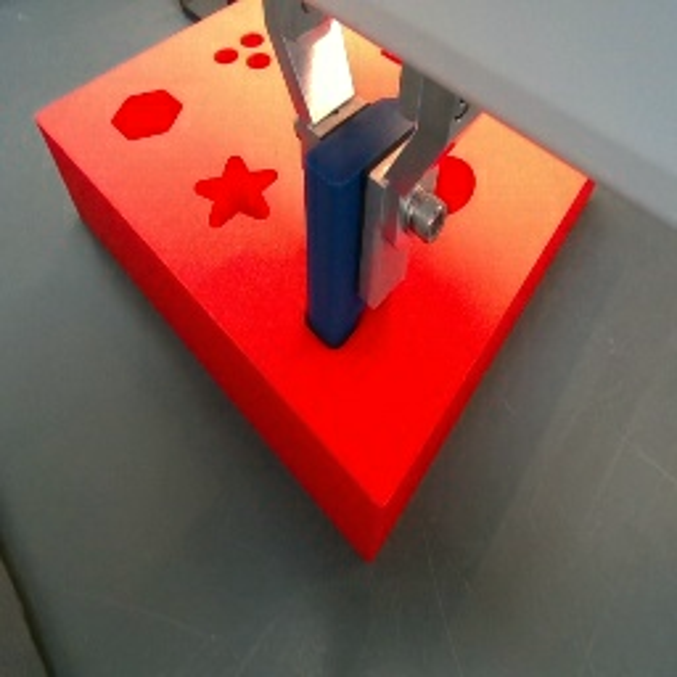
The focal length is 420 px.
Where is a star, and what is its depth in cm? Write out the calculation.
Location: (239, 189)
Endpoints: (203, 195), (270, 183)
Size in the image = sqrt((270 - 203)^2 + (195 - 183)^2) = 68 px
Physical size: about 3.1 cm
Distance = focal length * physical size / size in the image = 420 * 3.1 / 68 = 19.1 cm
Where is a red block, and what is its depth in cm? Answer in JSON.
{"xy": [360, 424], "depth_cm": 13.5}
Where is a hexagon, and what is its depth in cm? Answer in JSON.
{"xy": [149, 115], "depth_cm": 22.8}
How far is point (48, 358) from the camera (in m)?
0.20
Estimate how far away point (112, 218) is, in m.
0.19
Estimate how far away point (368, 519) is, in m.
0.14
